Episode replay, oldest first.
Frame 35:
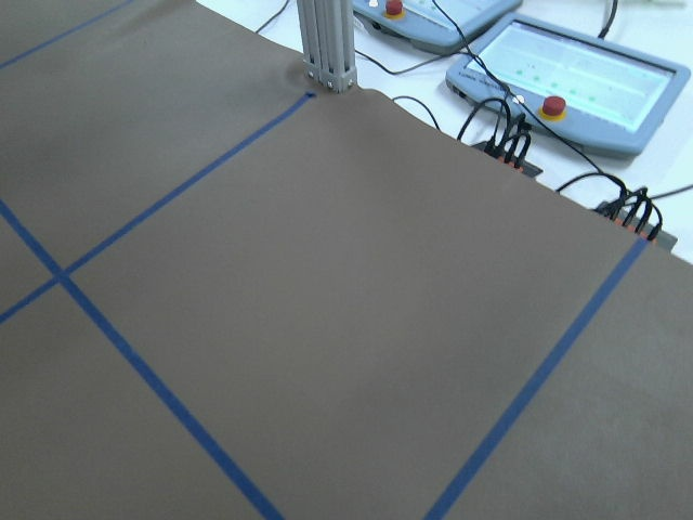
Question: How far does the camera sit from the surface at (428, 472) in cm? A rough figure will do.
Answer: 37 cm

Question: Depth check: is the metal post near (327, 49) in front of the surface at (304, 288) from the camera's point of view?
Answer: no

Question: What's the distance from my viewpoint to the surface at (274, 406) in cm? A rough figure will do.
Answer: 40 cm

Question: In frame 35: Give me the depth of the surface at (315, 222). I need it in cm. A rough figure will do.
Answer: 51 cm

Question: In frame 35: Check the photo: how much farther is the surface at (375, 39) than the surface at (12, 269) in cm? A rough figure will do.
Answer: 37 cm

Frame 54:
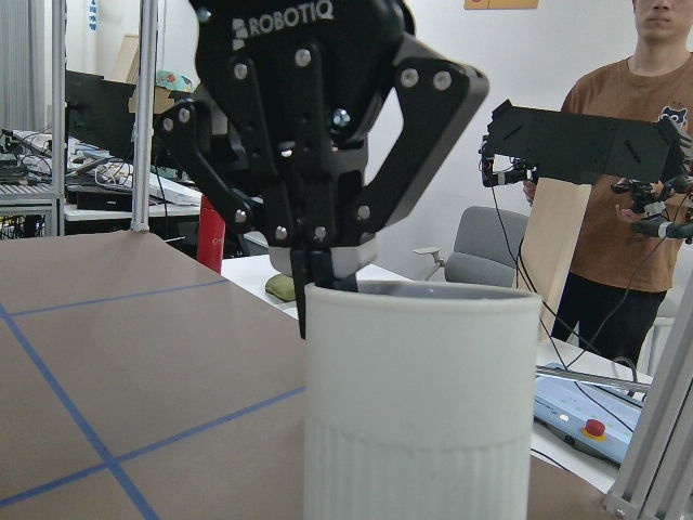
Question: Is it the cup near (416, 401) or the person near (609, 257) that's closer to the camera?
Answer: the cup

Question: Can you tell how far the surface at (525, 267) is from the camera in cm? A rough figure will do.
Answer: 124 cm

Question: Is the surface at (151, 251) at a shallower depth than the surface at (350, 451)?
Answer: no

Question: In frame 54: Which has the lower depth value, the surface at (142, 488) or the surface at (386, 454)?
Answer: the surface at (386, 454)

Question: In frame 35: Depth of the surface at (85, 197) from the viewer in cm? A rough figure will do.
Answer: 55 cm

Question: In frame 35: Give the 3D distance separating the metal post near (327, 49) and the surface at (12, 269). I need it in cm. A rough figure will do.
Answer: 41 cm

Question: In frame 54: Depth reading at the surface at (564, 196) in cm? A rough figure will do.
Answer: 116 cm

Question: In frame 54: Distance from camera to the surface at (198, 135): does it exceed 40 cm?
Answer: no

